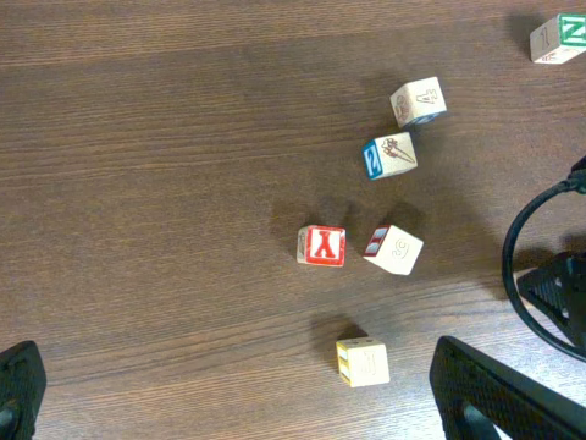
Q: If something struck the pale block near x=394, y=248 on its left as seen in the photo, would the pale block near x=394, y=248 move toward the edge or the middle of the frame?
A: the edge
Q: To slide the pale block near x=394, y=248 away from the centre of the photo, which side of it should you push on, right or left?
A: left
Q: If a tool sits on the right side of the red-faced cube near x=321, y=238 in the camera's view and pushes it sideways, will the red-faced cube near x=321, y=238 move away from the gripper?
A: no
